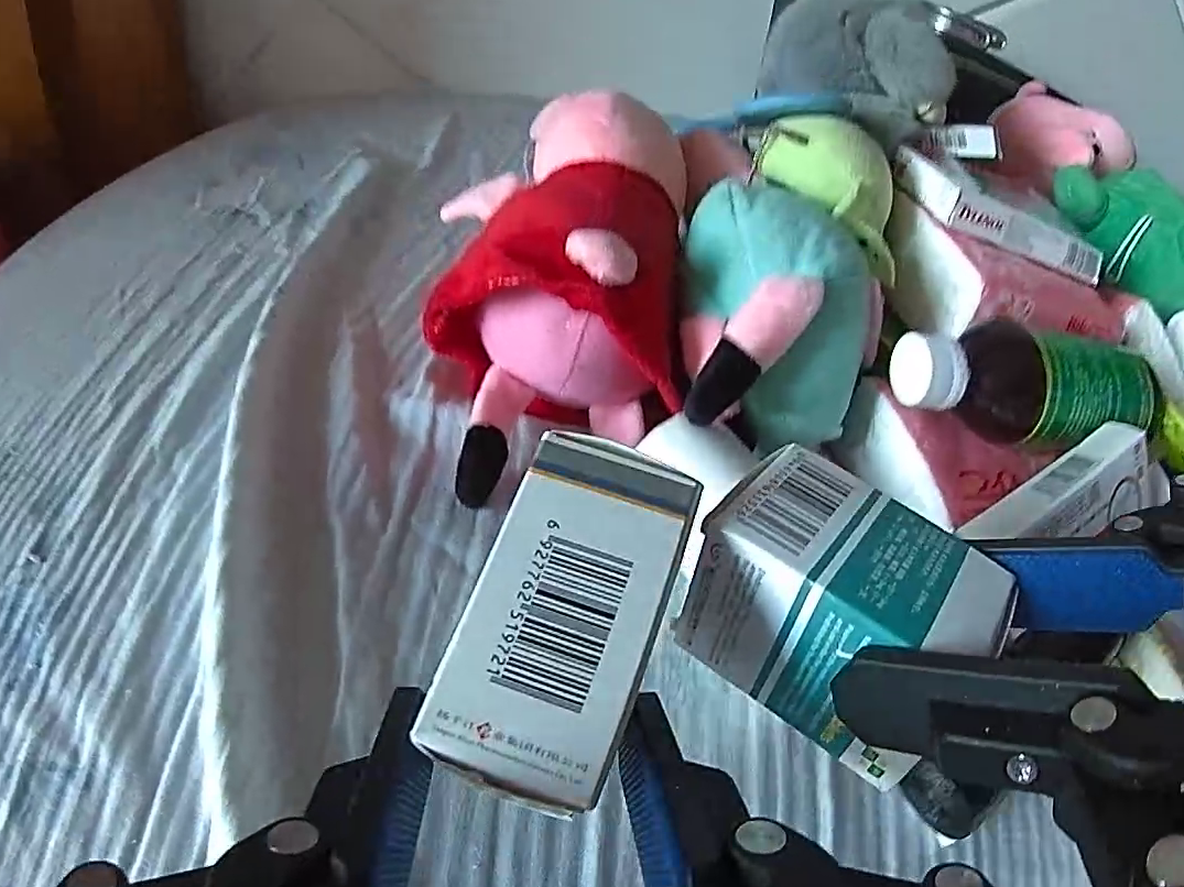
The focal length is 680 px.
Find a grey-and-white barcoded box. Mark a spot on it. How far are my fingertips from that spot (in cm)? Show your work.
Where the fingertips would meet: at (518, 711), depth ≈ 13.1 cm
Grey-and-white barcoded box: at (530, 699), depth ≈ 10.2 cm
Ahead = object depth - fingertip depth = 10.2 - 13.1 = -2.9 cm
Right of the fingertips ≈ 0.2 cm
Down from the fingertips ≈ -1.0 cm
Straight-line distance = √(ahead² + right² + down²) = √((-2.9)² + 0.2² + (-1.0)²) = 3.1 cm
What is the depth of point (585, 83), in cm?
62.4
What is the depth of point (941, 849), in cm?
18.2
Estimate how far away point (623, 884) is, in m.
0.18
